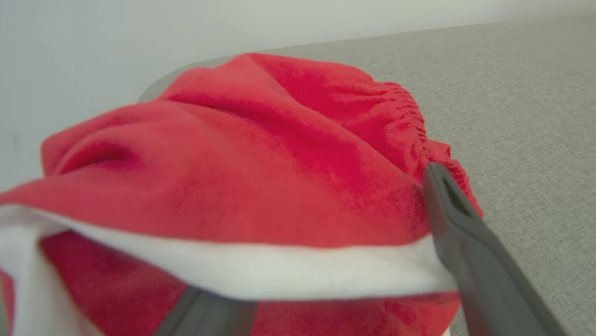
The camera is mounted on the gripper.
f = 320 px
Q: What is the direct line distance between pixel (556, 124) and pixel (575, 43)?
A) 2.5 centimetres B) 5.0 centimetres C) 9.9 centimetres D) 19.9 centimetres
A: D
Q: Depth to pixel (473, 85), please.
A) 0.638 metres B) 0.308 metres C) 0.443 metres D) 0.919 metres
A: B
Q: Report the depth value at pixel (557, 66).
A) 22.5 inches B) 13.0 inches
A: B
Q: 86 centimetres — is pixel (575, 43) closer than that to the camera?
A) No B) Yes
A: B
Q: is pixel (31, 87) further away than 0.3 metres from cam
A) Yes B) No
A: A
